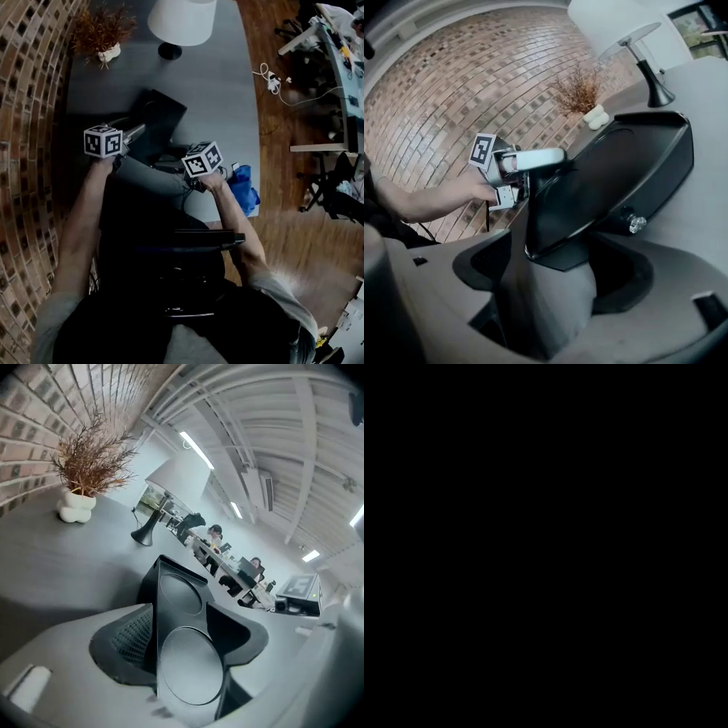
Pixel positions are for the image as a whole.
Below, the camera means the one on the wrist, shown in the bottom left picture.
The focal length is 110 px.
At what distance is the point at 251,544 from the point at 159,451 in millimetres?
4464

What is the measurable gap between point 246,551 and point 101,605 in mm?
4562

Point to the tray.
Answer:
[185, 648]

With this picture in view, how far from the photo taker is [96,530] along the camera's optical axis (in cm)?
25.9

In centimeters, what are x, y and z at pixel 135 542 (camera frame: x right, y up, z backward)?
(-16.4, 1.2, -35.9)

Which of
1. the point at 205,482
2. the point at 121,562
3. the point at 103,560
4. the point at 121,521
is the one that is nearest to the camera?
the point at 103,560

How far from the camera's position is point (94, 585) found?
141mm

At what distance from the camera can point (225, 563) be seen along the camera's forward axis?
138.4cm

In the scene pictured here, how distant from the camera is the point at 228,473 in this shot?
2481 millimetres

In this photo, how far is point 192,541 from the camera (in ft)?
6.229

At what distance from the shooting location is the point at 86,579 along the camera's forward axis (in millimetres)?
138

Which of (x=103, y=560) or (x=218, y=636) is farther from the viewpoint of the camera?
(x=103, y=560)

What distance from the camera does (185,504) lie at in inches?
12.35

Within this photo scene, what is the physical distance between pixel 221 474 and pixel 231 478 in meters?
0.333

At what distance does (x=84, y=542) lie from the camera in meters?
0.193

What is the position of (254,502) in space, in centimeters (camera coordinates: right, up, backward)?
(218.4, 131.8, -280.9)

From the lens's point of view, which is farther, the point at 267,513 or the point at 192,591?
the point at 267,513

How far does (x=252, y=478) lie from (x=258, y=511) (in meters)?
1.908
